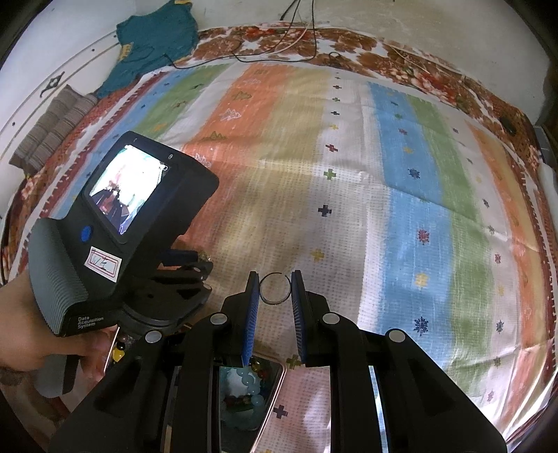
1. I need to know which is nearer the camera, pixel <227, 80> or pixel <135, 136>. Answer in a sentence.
Of pixel <227, 80> and pixel <135, 136>, the shallower in depth is pixel <135, 136>.
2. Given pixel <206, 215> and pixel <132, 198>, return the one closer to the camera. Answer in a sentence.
Of pixel <206, 215> and pixel <132, 198>, the lower depth value goes to pixel <132, 198>.
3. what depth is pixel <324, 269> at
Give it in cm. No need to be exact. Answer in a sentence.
The distance from the camera to pixel <324, 269> is 22 cm.
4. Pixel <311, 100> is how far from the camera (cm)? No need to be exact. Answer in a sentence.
The photo places pixel <311, 100> at a depth of 37 cm.
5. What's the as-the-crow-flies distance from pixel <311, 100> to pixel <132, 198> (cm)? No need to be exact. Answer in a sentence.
Pixel <311, 100> and pixel <132, 198> are 40 cm apart.
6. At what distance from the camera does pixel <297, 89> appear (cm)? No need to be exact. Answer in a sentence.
Measured from the camera, pixel <297, 89> is 39 cm away.
